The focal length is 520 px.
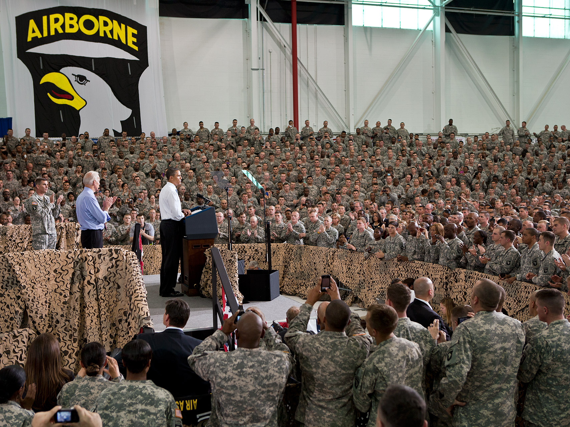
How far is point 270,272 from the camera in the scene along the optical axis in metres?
7.87

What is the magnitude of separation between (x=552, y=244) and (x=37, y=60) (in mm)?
15722

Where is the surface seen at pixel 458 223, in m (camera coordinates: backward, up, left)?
(-8.23, -0.15, -2.74)

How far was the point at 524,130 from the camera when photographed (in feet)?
66.7

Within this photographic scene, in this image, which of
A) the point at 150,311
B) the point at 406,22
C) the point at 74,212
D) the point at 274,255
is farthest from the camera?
the point at 406,22

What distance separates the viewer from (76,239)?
6734 millimetres

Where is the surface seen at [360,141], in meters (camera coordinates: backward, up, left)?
(-17.93, 2.47, -2.60)

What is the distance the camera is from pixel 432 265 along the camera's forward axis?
693 centimetres

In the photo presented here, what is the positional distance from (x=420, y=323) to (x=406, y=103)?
18.5m

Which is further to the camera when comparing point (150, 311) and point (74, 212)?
point (74, 212)

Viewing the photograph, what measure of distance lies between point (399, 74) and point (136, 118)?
10.8 metres

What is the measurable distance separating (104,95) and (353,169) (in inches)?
333

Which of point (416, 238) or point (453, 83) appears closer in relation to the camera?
point (416, 238)

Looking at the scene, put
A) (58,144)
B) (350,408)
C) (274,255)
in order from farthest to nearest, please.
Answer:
(58,144) > (274,255) > (350,408)

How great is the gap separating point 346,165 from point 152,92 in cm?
699

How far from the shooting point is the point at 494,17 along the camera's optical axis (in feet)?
71.6

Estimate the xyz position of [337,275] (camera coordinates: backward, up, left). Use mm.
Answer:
(-8933, -1072, -895)

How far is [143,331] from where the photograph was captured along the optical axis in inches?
155

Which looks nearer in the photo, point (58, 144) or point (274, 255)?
point (274, 255)

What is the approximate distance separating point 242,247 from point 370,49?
14.2m

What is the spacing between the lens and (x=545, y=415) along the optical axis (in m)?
3.22

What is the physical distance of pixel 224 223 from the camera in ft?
35.6

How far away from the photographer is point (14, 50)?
616 inches
